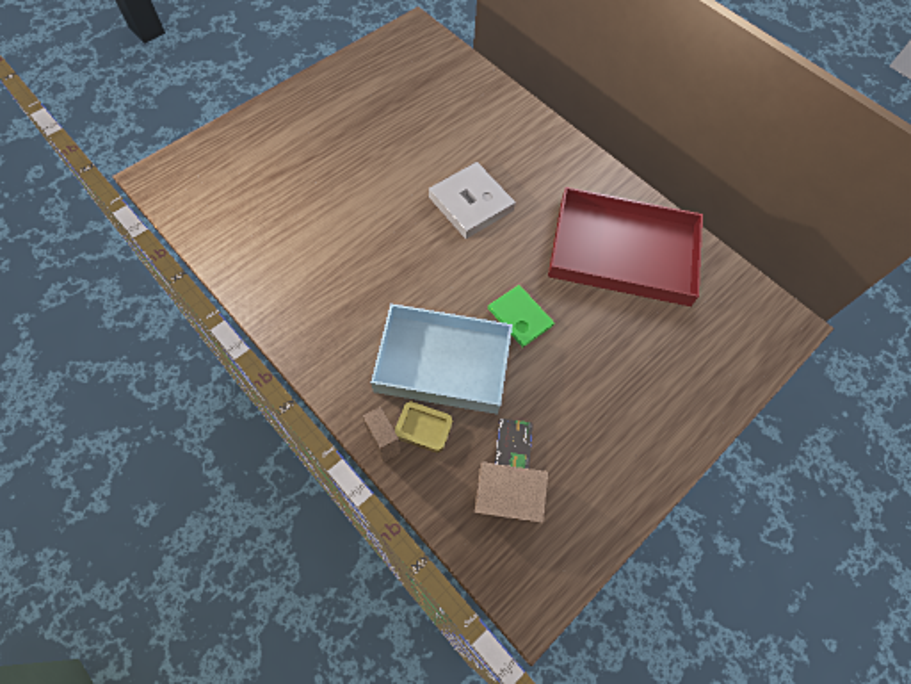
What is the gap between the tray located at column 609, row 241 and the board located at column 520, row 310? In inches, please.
about 2.3in

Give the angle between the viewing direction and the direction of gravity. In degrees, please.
about 26°

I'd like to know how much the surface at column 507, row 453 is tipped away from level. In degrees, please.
about 0°

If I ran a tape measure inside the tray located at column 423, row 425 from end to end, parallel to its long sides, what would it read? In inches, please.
about 2.5in

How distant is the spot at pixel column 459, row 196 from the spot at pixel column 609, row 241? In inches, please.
about 11.6in

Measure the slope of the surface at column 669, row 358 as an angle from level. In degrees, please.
about 0°

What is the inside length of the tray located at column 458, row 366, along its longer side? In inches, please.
about 7.8in

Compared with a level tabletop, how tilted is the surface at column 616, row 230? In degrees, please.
about 0°

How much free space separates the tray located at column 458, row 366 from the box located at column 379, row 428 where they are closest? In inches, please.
about 1.9in

